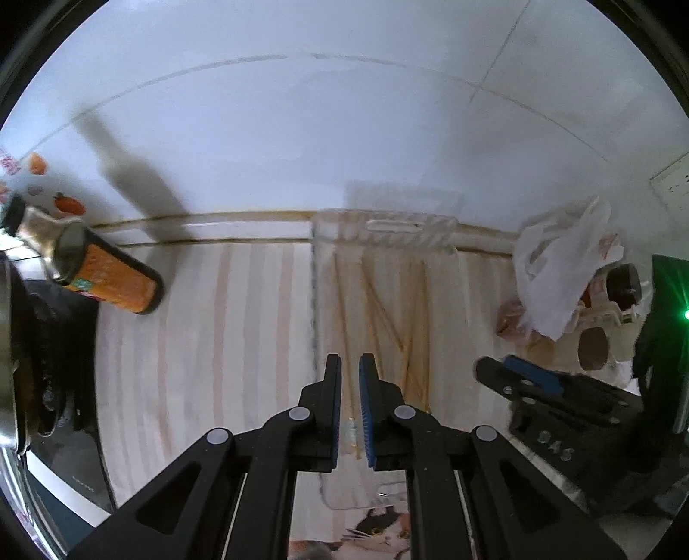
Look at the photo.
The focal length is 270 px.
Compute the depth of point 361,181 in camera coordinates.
248 mm
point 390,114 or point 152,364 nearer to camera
point 390,114
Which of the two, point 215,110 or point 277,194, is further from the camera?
point 277,194
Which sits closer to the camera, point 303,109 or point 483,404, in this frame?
point 303,109
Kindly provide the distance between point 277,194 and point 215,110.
127 mm
